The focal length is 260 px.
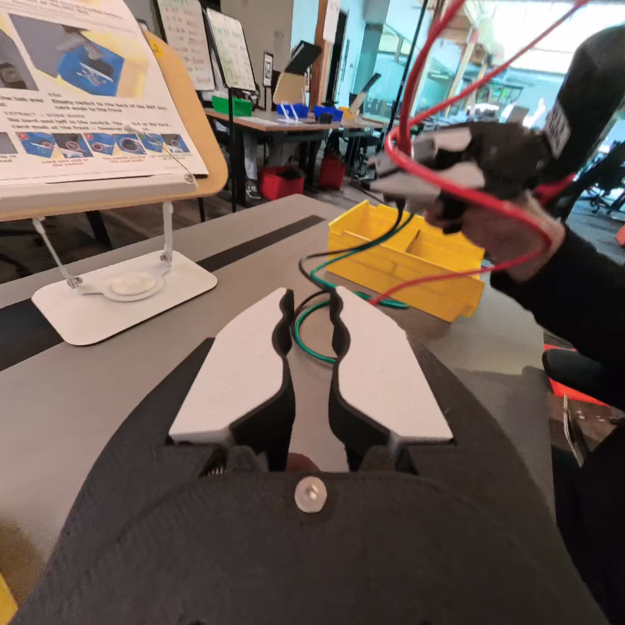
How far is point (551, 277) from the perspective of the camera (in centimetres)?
30.5

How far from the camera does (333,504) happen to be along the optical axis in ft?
0.156

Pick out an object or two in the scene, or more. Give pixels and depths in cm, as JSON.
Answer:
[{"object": "instruction sheet", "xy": [84, 101], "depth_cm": 31.0}, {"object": "table", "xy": [101, 389], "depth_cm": 30.2}, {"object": "yellow bin", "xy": [406, 263], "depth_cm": 45.3}, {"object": "white-based stand", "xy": [125, 297], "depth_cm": 40.5}]

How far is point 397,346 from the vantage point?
0.089 m

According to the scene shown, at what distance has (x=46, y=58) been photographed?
0.966 feet

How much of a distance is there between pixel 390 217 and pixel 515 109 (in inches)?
201.99

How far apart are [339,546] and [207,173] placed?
443 millimetres

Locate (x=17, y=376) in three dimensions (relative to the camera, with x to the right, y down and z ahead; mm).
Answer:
(-336, 73, 299)

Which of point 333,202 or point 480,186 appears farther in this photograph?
point 333,202

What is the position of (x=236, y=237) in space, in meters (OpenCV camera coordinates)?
(-0.179, -0.175, 0.614)

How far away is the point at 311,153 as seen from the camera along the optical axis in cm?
325.9

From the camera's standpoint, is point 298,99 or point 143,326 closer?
point 143,326

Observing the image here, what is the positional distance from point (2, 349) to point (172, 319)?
18.8cm

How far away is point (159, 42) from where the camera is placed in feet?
1.235

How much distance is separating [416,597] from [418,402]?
3.9cm

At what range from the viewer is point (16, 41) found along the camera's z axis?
281mm

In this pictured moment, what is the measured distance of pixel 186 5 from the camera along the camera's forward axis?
1.170 meters
